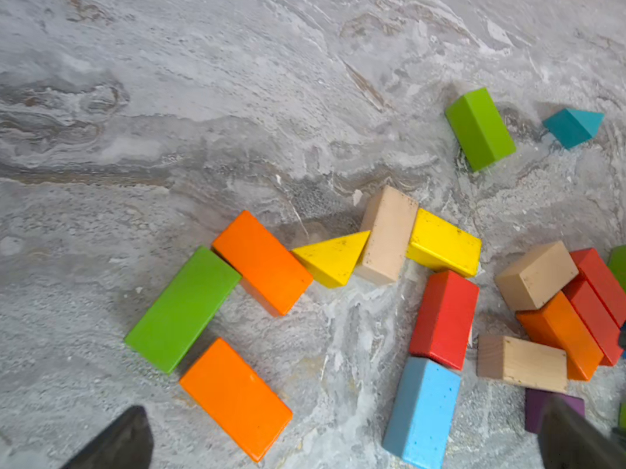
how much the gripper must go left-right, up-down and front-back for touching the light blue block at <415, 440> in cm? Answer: right 4.3 cm, down 14.5 cm, forward 8.8 cm
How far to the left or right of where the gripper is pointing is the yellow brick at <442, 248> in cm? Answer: right 7.1 cm
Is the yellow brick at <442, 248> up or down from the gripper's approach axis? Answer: down
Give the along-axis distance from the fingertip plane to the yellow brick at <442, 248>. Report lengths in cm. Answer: approximately 17.3 cm
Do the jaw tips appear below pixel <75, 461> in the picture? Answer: no
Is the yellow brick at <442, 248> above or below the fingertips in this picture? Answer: above
